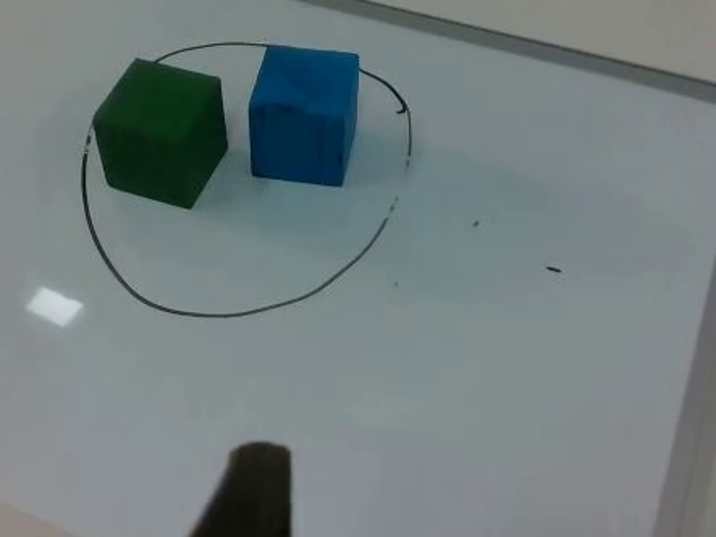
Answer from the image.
How wide is the blue cube seen at (303, 114), for grasping purposes? A rough figure will do. Tell me briefly.
It's about 52 millimetres across.
How far is the green cube seen at (162, 131) from me, looking through this camera? A rough figure will do. Tell me briefly.
Looks like 473 millimetres.
how far away is the blue cube seen at (303, 114) from the green cube seen at (162, 131)
A rough figure will do. Tell me briefly.
68 millimetres or so.
